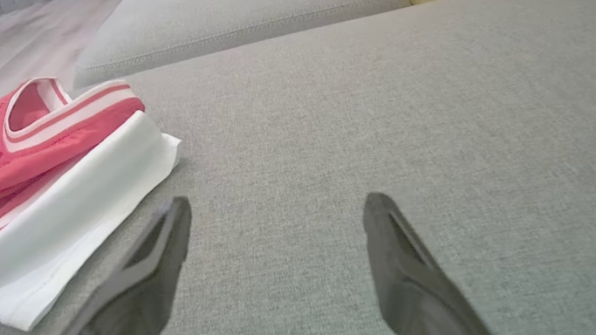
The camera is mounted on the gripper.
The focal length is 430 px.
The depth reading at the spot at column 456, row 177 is nine inches.
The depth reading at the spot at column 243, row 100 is thirteen inches.
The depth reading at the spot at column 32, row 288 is eight inches.
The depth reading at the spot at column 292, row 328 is seven inches.
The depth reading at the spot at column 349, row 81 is twelve inches.
